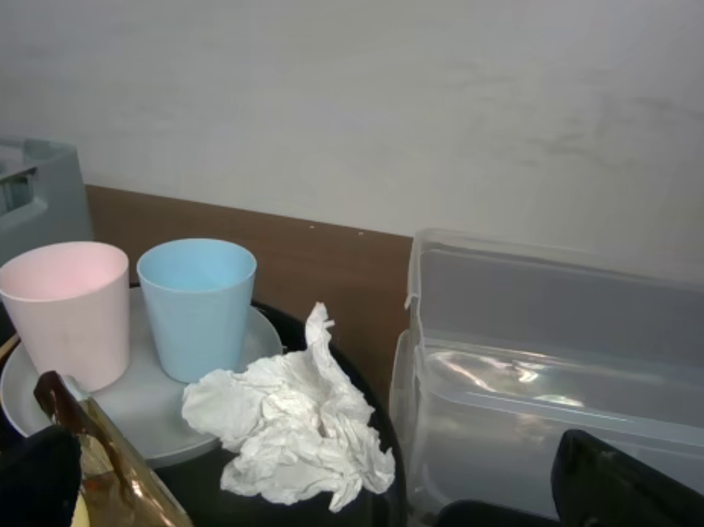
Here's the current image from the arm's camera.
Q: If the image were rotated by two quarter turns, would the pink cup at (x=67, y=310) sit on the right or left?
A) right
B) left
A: A
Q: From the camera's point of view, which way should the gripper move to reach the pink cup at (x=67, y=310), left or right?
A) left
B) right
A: A
